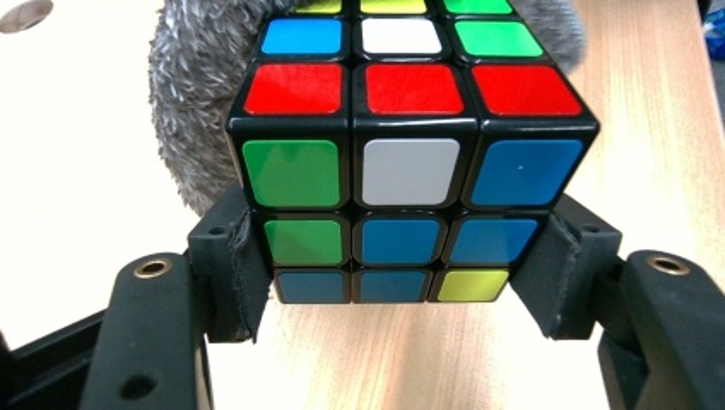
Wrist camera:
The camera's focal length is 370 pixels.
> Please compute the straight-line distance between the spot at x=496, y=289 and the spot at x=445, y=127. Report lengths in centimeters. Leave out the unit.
5.6
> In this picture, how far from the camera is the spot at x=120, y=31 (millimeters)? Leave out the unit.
295
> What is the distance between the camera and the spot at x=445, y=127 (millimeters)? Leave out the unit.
65
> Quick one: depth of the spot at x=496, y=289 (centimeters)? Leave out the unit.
10.1
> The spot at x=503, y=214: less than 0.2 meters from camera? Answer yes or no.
Yes.
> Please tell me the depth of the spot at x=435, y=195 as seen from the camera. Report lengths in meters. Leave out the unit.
0.077
